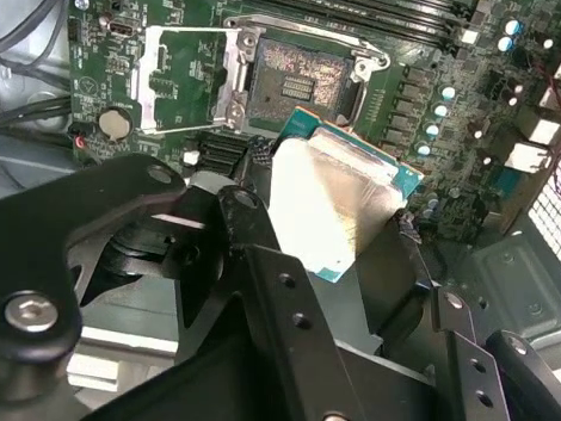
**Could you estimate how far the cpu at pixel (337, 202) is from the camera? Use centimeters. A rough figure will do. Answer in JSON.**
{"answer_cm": 15}

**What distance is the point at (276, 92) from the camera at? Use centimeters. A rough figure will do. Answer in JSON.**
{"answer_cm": 30}

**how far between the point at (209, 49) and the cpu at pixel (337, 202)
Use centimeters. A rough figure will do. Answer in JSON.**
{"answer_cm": 19}

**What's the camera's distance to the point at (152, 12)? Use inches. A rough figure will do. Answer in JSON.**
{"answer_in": 11}

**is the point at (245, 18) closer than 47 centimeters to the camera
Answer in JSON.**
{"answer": true}

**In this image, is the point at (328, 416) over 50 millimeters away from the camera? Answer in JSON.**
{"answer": true}

